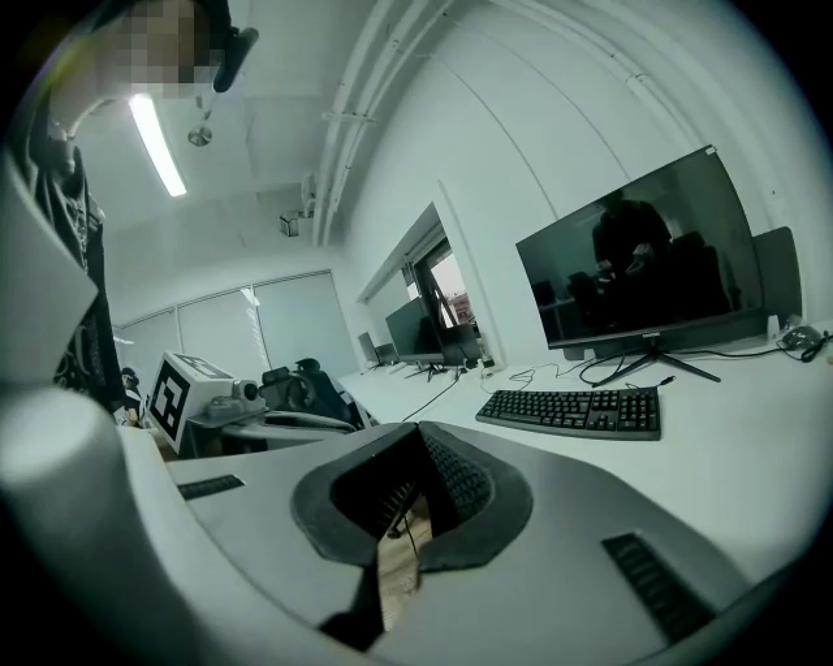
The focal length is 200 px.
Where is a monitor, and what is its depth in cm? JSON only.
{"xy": [414, 338], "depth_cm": 122.9}
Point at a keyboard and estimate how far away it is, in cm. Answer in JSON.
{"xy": [525, 406], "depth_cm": 45.7}
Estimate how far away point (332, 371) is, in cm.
272.7
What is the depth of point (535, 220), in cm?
68.4
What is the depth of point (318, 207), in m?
2.03
